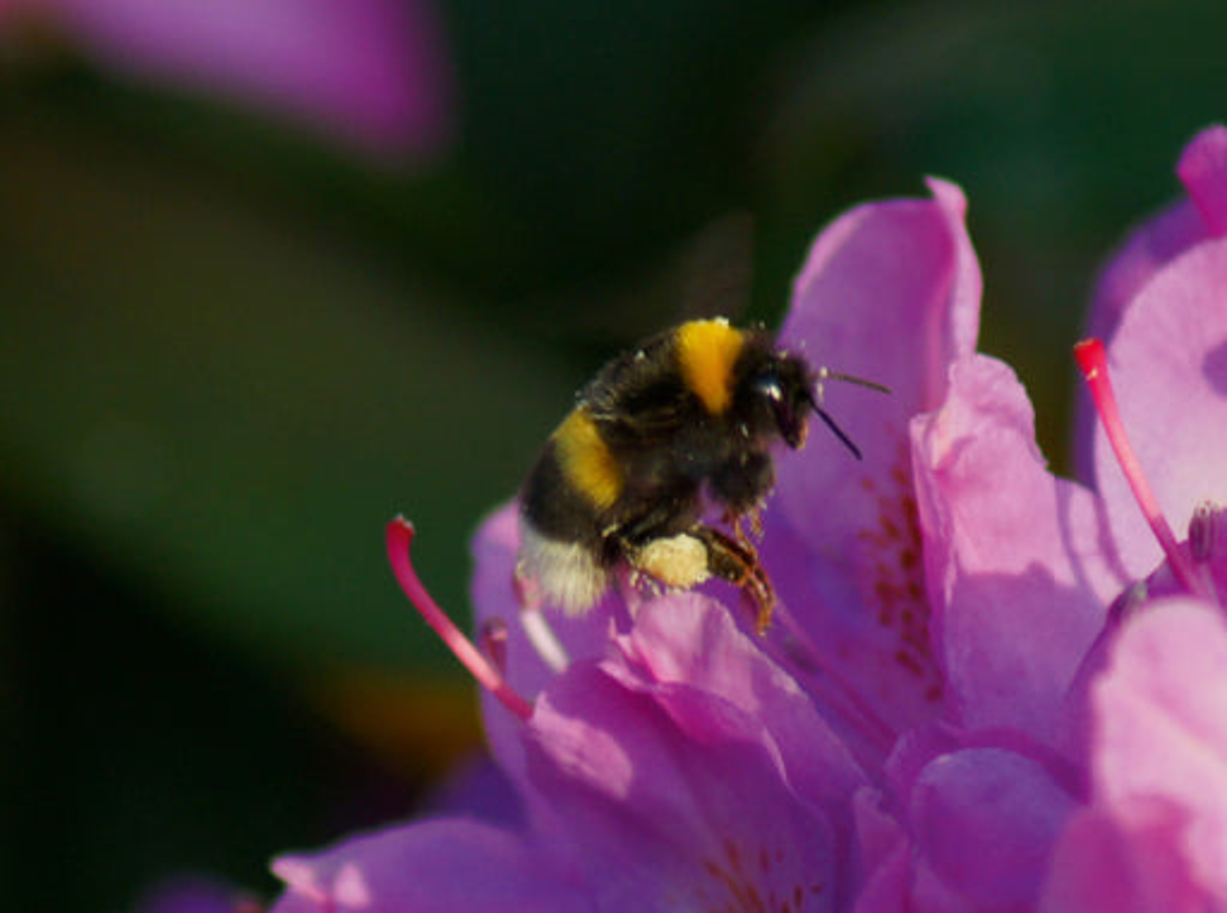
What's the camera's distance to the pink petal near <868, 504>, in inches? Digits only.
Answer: 6.2
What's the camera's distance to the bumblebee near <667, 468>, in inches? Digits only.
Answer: 6.0
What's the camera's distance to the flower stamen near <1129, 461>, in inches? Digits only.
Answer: 5.4
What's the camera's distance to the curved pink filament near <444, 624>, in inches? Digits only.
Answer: 5.9
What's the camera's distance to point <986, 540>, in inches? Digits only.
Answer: 5.5
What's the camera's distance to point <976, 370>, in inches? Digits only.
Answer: 5.5
